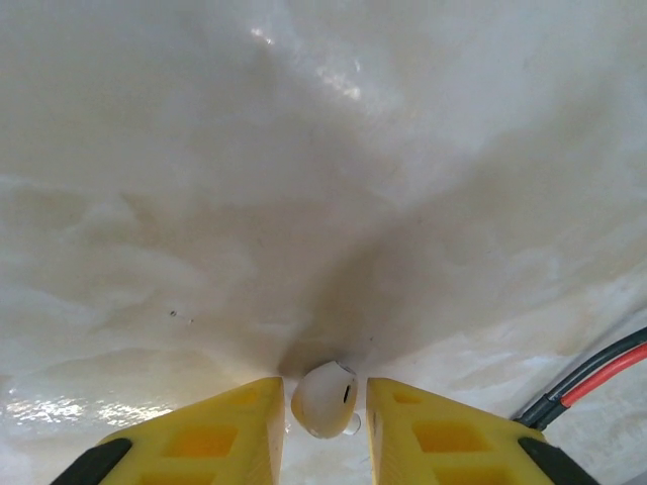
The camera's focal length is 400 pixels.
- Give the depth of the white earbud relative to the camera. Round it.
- I'd estimate 9 cm.
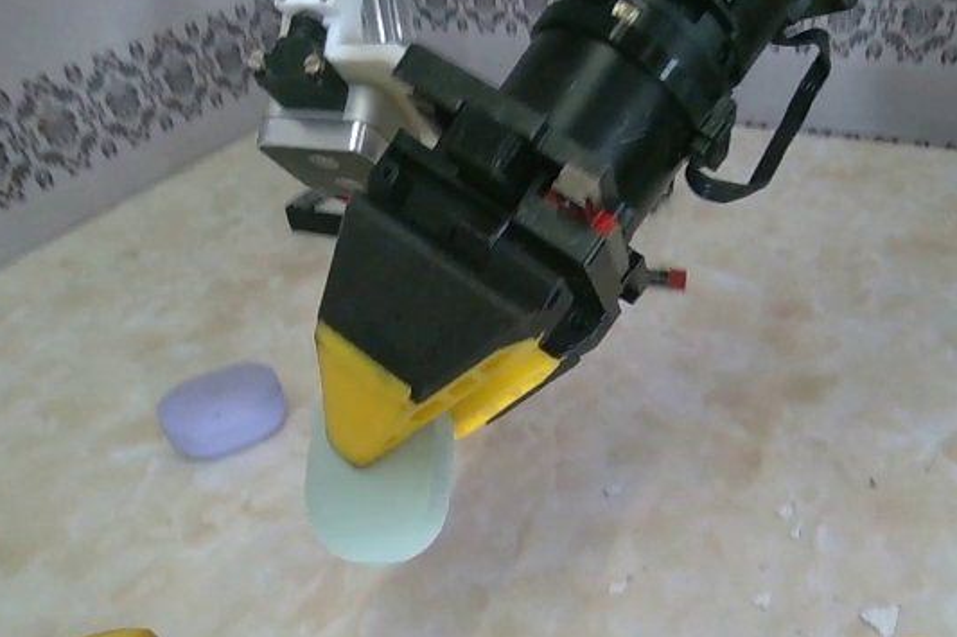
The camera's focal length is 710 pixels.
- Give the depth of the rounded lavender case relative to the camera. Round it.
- I'd estimate 34 cm.
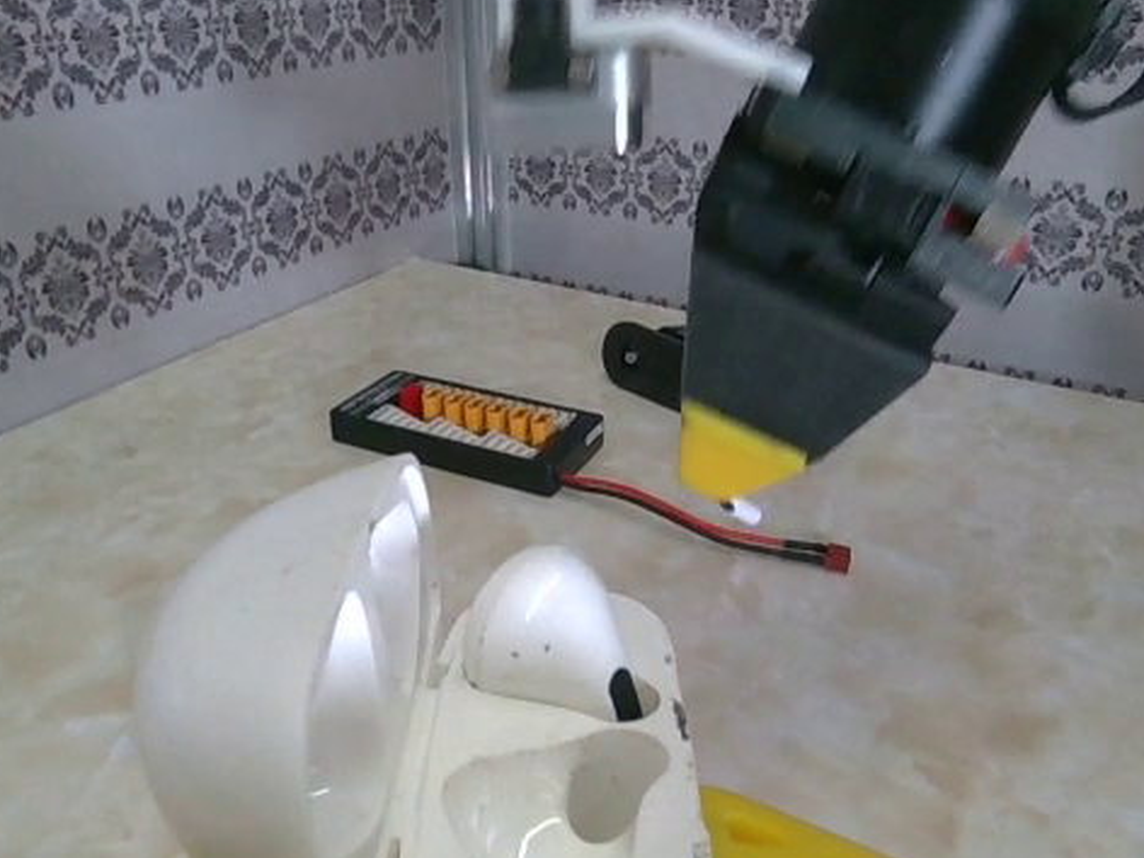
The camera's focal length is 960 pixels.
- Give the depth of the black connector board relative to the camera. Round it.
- I'd estimate 52 cm.
